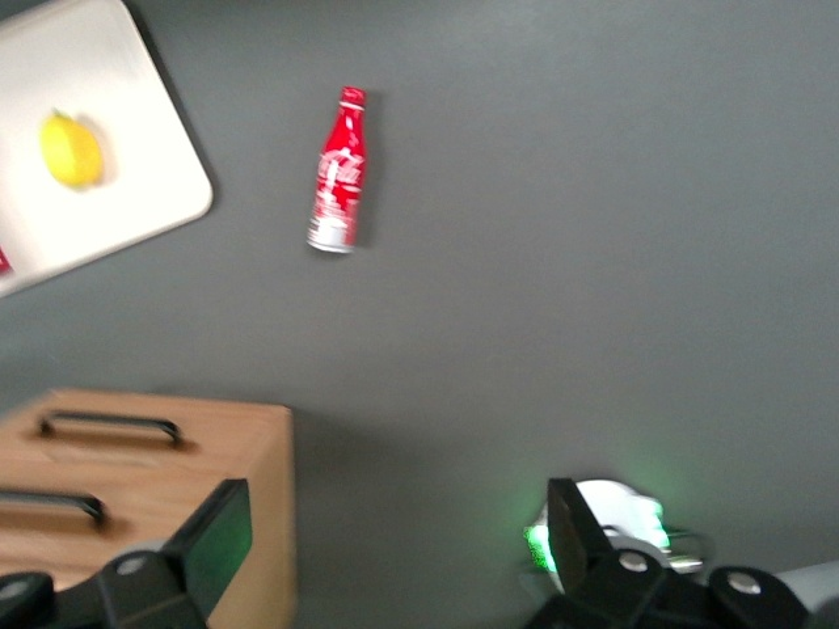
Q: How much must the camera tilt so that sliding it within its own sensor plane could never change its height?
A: 16°
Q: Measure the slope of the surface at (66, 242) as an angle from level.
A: 1°
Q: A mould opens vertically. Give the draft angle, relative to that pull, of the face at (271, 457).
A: 2°
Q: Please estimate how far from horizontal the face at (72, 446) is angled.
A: 89°
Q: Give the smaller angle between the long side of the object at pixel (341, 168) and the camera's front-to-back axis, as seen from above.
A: 9°
